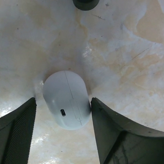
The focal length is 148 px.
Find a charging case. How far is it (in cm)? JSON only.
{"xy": [66, 99], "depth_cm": 12.7}
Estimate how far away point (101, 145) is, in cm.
10.9
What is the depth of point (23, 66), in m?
0.13
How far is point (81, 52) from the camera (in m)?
0.13
